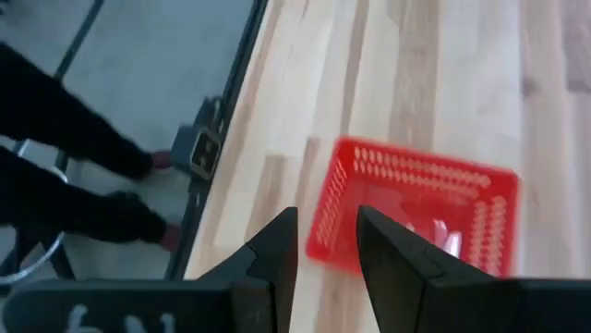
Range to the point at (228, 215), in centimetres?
33.2
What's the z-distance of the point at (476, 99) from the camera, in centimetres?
33.1
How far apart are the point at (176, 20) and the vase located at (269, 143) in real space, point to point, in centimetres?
not in this picture
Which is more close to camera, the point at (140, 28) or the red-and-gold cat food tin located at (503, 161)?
no red-and-gold cat food tin in this image
